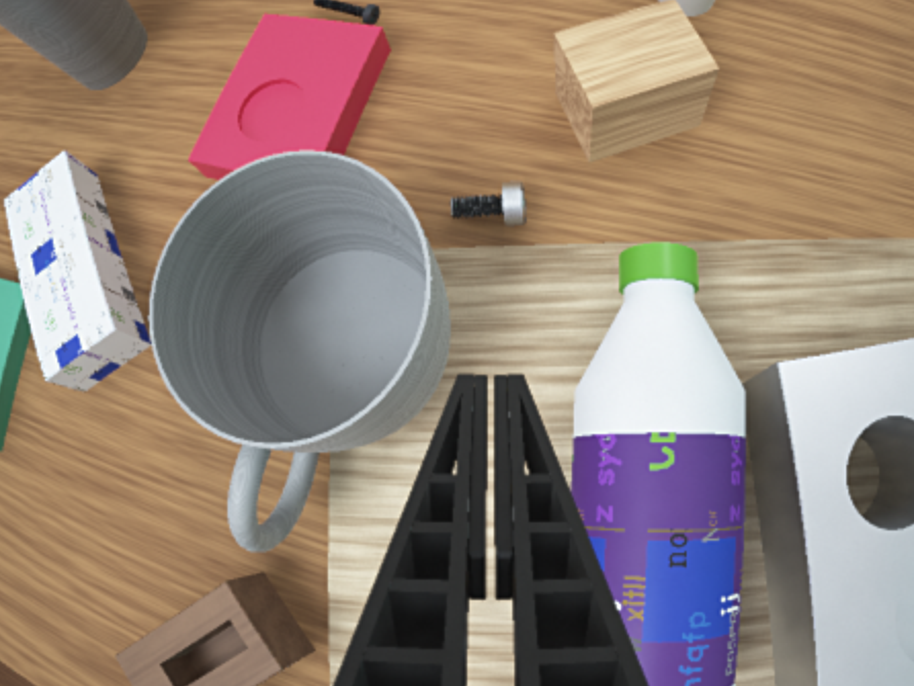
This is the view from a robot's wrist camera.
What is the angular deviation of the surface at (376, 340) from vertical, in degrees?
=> 90°
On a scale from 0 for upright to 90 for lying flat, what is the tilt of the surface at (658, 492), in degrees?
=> 82°
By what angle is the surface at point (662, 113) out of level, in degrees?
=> 90°
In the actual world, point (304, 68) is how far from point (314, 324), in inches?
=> 5 inches
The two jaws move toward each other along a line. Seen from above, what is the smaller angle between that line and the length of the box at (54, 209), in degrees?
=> 59°
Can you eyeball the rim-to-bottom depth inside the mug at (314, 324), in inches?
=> 3 inches
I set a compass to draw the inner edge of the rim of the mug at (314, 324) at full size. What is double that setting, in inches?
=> 4 inches
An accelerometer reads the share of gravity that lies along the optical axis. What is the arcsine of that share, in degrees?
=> 75°
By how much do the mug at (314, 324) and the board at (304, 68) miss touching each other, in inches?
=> 1 inch
